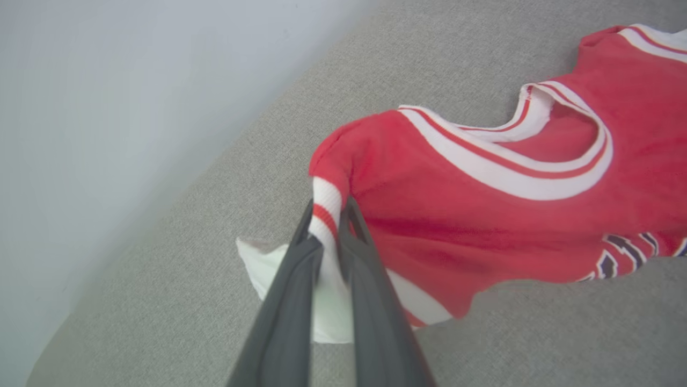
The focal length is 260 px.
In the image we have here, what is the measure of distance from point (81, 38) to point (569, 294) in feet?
1.708

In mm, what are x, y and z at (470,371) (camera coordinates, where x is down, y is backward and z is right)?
(123, -168, 87)

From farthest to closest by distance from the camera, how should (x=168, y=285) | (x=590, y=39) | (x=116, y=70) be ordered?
(x=116, y=70) > (x=168, y=285) > (x=590, y=39)

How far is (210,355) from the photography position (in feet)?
0.729

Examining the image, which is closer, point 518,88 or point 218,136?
point 518,88

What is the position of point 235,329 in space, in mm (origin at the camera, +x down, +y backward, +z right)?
(124, -223, -89)

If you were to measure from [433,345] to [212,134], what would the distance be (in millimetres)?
465

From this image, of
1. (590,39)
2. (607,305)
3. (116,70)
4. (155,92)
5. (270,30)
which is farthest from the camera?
(270,30)

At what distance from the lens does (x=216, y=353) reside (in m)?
0.221

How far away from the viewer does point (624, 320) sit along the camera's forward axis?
15.6 cm

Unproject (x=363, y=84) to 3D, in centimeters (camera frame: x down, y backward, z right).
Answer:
(-10.7, -28.1, 2.5)

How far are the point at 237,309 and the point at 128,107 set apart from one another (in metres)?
0.327

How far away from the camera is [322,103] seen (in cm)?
29.2

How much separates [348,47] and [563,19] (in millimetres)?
220

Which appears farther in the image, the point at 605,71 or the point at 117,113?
the point at 117,113

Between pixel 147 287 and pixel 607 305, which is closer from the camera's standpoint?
pixel 607 305

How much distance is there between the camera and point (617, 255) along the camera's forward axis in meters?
0.136

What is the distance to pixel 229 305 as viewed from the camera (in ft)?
0.765

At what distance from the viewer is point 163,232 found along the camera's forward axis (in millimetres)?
300

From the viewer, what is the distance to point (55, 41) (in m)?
0.271

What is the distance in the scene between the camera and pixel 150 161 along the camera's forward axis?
428 millimetres

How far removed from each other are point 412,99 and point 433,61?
50mm

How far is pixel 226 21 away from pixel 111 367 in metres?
0.446
